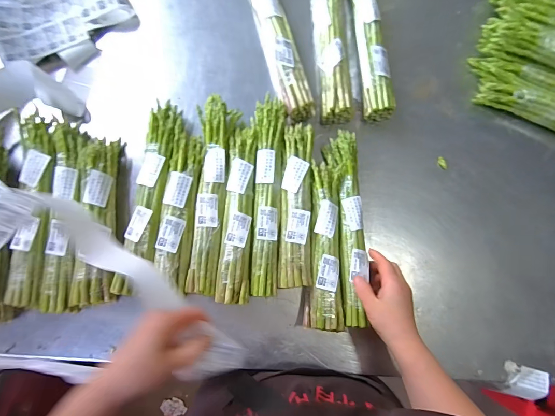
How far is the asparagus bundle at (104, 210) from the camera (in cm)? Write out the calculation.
Endpoints: (102, 138), (92, 305)
Actual span ≈ 24.8 cm
Span in the image = √((102 − 92)² + (305 − 138)²) = 167 px
Focal length ≈ 330 px
Depth = focal length × actual span / span in the image = 330 × 24.8 / 167 = 49.0 cm
